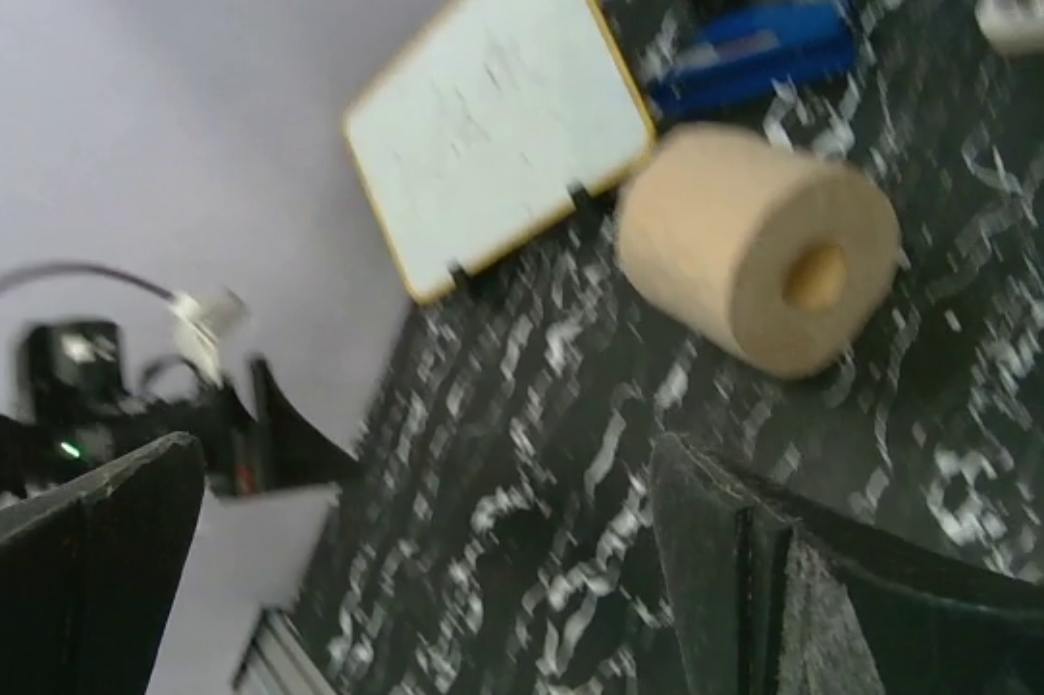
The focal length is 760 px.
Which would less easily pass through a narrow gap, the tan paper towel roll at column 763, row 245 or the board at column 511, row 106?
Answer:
The board.
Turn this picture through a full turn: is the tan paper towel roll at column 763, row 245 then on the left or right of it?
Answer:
Right.
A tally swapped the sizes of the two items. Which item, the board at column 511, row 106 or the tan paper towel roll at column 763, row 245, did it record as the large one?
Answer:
The tan paper towel roll.
